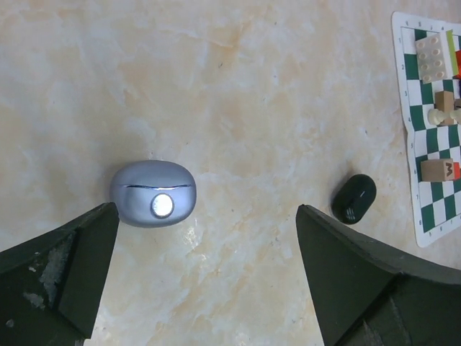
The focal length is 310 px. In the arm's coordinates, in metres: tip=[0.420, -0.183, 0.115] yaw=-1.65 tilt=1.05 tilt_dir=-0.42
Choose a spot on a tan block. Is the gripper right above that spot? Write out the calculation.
Tan block: pixel (436, 169)
Spot straight below the gripper: (151, 209)
Gap right in the image ≈ 0.423 m
Gap up in the image ≈ 0.050 m
Image right, in the arm's axes = (cos(yaw), sin(yaw)) = (cos(-1.65), sin(-1.65)) = (-0.079, -0.997)
Image up, in the arm's axes = (-sin(yaw), cos(yaw)) = (0.997, -0.079)
Move = gap right * image right + gap up * image up = 0.423 * (-0.079, -0.997) + 0.050 * (0.997, -0.079) = (0.016, -0.426) m
Goal = tip + move = (0.420, -0.183) + (0.016, -0.426) = (0.436, -0.609) m
Distance to move = sqrt(0.016^2 + (-0.426)^2) = 0.426 m
Lined up (within 0.02 m)? 0.426 >= 0.02, so no
